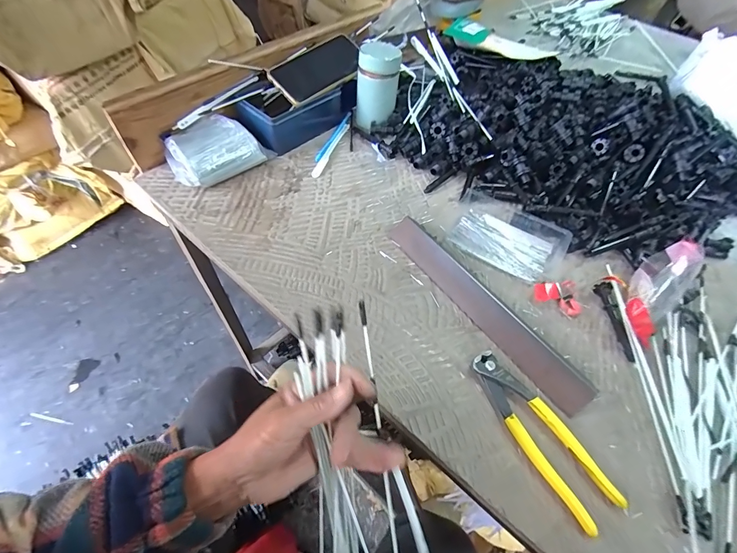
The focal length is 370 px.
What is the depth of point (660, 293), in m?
0.39
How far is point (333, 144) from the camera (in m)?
0.58
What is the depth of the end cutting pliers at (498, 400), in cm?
34.5
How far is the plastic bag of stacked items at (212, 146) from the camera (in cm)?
52.8
